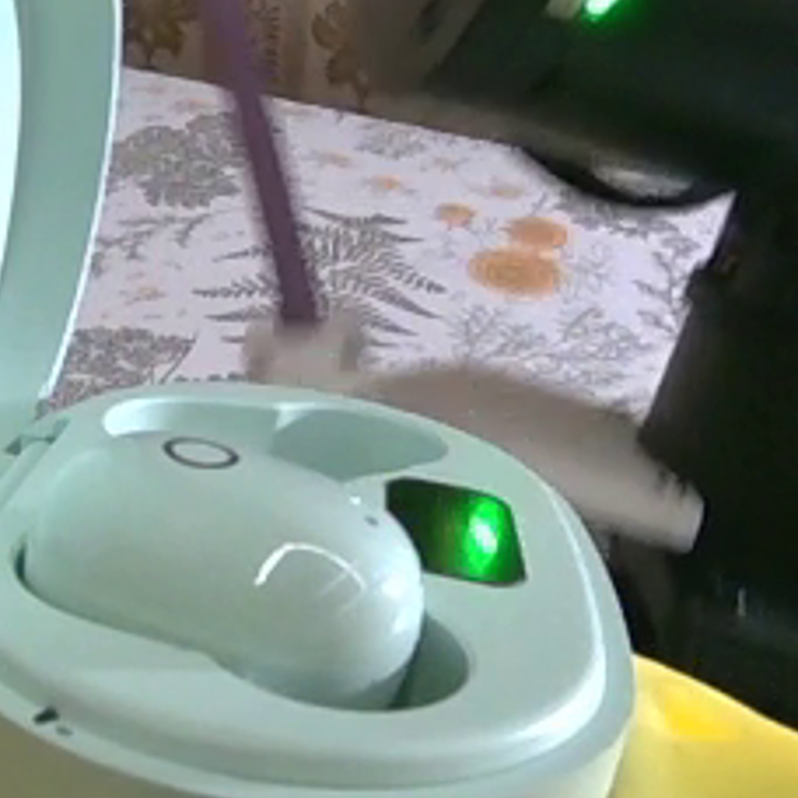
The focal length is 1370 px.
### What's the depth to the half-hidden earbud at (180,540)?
Approx. 7.8 cm.

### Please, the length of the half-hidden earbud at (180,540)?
Approx. 2.4 cm.

